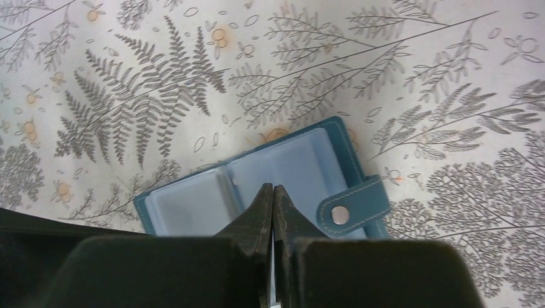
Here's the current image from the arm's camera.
In the pointing direction, the distance still to close between the jaws and the steel-blue card holder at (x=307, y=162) is 3 centimeters.
The sideways correction needed to align the end effector with the steel-blue card holder is 2 centimeters to the right.
